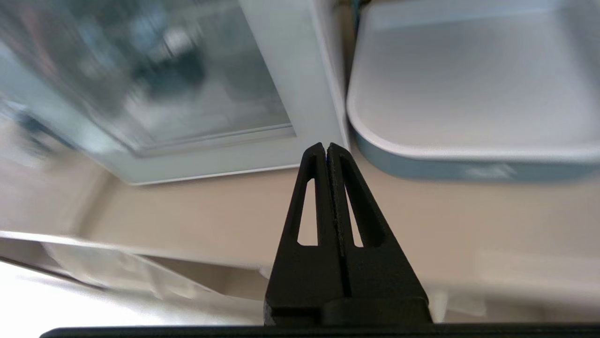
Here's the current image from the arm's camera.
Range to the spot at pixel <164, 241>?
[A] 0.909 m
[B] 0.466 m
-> [B]
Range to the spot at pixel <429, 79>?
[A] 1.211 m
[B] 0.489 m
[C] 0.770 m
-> [B]
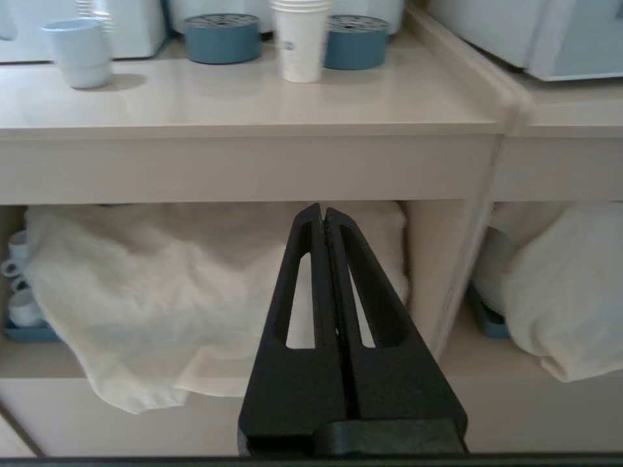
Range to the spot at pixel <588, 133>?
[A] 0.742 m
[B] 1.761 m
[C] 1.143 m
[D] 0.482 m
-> [D]
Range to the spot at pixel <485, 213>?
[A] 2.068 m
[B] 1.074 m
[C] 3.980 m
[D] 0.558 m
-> [D]
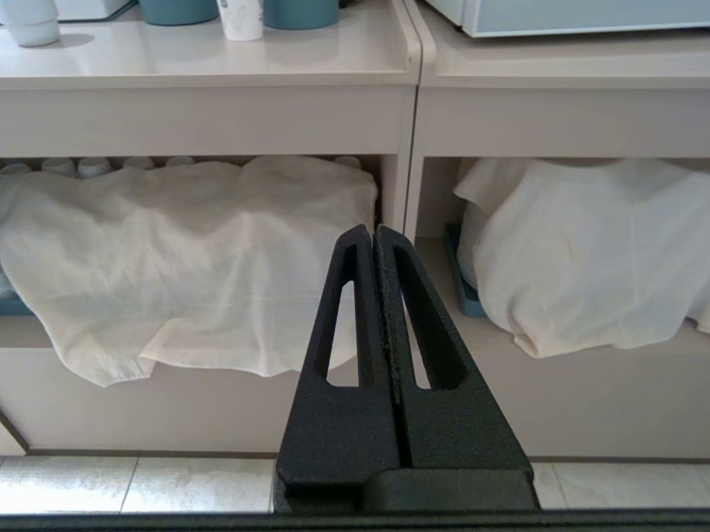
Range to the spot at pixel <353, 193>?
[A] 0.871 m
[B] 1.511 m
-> [A]
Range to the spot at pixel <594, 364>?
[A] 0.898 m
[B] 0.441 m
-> [A]
